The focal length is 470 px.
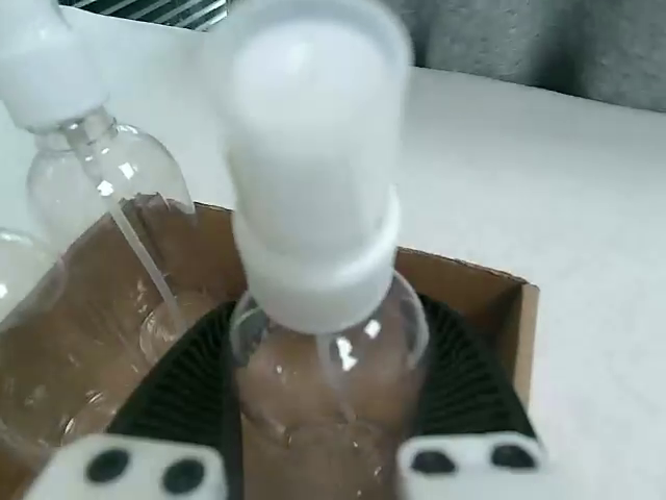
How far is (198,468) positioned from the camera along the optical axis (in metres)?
0.07

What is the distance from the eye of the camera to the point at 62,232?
0.14 meters

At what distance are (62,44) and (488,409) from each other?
0.13 m

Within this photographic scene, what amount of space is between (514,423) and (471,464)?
0.01 meters

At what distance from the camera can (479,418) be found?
89mm

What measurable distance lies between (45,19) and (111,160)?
0.04 m

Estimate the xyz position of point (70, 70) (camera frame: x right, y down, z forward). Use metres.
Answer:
(-0.067, -0.044, 0.116)

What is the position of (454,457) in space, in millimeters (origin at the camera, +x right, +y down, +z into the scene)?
(18, 34, 78)

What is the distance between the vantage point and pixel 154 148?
15.0 centimetres

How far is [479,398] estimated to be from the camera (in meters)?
0.09

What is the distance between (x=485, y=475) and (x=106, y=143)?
126 mm

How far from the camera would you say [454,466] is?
0.08 meters

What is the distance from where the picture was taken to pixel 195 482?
0.07 m

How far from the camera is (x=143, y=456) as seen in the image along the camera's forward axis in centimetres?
7.4

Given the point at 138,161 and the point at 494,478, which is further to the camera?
the point at 138,161

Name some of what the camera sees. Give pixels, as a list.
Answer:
- bottle [328, 359]

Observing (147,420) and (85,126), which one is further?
(85,126)
